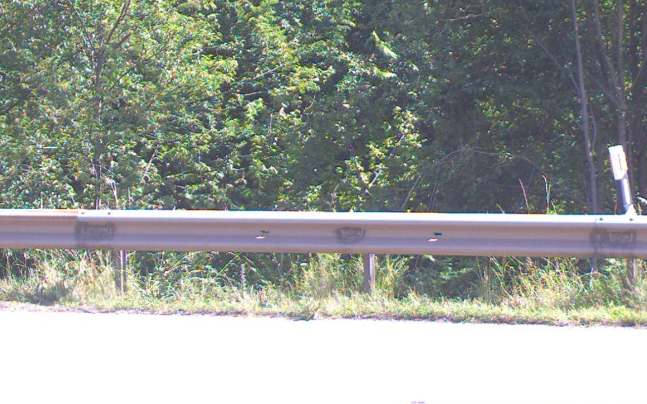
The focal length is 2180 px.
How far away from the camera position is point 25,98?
2577 centimetres

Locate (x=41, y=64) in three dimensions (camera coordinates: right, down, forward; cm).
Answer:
(-319, -155, 2469)

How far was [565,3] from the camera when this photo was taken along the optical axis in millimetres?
20528

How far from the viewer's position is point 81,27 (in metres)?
24.8

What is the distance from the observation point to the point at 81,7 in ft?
81.0

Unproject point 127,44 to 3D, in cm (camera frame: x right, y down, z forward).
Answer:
(-224, -179, 2491)

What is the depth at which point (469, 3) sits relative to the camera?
2186 centimetres

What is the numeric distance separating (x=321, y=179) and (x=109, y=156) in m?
2.62

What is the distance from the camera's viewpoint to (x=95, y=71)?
2632 cm

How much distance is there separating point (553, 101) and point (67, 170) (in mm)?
9107

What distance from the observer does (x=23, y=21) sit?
83.6 feet

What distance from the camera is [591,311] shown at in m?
15.5

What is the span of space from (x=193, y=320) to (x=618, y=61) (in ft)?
27.2

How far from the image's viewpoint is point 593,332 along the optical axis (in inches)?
585

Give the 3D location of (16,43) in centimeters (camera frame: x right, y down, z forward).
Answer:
(-360, -184, 2556)
